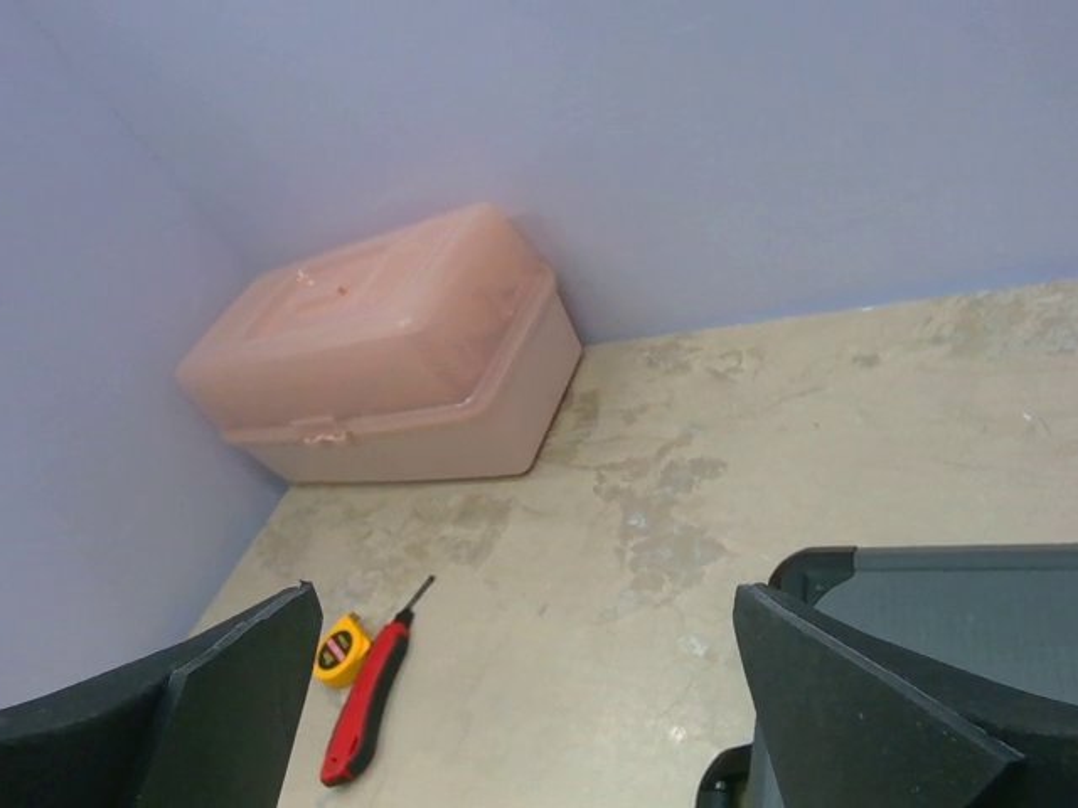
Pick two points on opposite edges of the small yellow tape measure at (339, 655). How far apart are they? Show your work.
True span: about 6.5 cm
Edge pixels: (327, 684), (357, 616)
Apparent span = sqrt((357 - 327)^2 + (684 - 616)^2) = 74 px
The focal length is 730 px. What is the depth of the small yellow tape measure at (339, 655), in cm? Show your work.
Depth = focal length * true span / apparent span = 730 * 6.5 / 74 = 64.1 cm
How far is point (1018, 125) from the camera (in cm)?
51.8
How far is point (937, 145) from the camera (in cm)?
54.9
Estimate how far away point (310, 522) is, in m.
0.886
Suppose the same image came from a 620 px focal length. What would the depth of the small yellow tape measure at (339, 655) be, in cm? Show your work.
Depth = focal length * true span / apparent span = 620 * 6.5 / 74 = 54.5 cm
